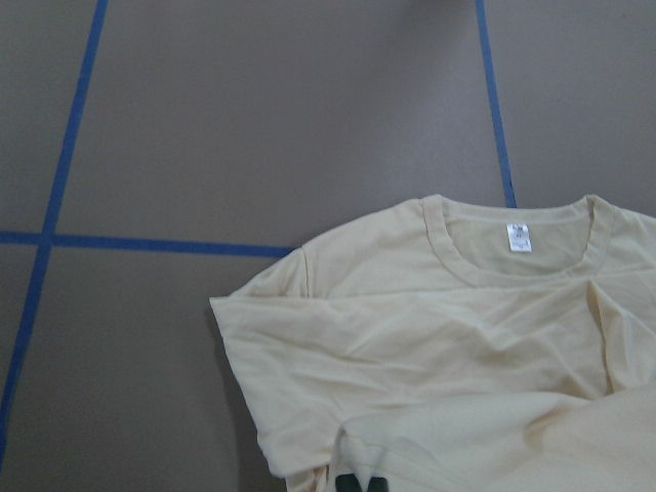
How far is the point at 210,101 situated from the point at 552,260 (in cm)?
33.4

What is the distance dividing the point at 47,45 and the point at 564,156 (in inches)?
19.52

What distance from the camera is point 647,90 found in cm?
51.2

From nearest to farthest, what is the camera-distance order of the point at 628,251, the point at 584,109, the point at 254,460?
1. the point at 254,460
2. the point at 628,251
3. the point at 584,109

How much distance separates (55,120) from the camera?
40.6 cm

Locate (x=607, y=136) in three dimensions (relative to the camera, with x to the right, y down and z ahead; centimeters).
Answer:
(28.3, -11.4, 48.3)

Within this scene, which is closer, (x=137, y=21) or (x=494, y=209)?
(x=494, y=209)

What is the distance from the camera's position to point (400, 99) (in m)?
0.463

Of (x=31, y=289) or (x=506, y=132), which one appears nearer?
(x=31, y=289)

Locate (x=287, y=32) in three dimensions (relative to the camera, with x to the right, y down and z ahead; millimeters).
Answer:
(-41, -215, 473)

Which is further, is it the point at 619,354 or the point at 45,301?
the point at 619,354

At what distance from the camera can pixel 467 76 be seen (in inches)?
19.09

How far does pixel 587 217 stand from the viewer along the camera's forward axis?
1.451 ft

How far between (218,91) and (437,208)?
0.225 metres

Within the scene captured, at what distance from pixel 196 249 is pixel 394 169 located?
0.188 m

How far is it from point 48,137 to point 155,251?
0.139 meters

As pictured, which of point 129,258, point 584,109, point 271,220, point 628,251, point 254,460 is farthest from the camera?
point 584,109

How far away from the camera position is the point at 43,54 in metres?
0.426

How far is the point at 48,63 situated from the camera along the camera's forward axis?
0.424 metres

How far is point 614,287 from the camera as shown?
41.2 cm

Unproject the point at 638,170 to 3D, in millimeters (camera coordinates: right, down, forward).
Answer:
(309, -78, 474)

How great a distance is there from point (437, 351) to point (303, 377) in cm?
10.4

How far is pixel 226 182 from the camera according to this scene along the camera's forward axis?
40.7 centimetres
